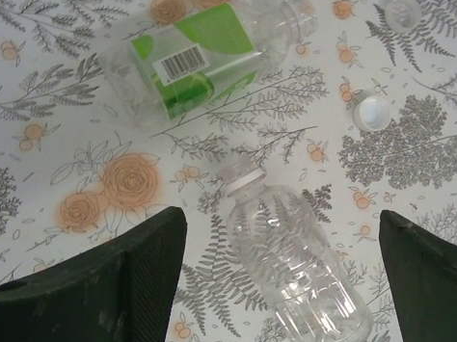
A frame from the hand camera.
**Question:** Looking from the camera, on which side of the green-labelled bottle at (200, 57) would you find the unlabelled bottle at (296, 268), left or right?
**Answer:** right

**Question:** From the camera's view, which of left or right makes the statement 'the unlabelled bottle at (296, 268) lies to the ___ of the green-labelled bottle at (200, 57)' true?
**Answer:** right

